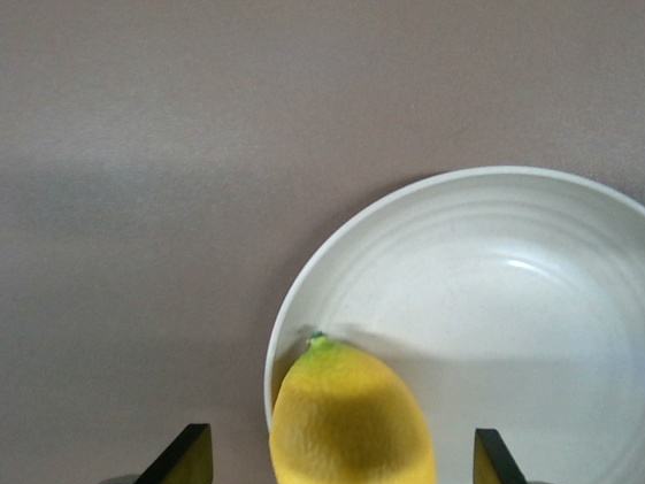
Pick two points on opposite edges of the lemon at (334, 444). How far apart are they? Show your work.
Actual span ≈ 6.2 cm
Endpoints: (271, 458), (427, 426)
Span in pixels = √((427 - 271)² + (458 - 426)²) = 159 px
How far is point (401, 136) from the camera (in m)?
0.194
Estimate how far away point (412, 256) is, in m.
0.194
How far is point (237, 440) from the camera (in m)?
0.228
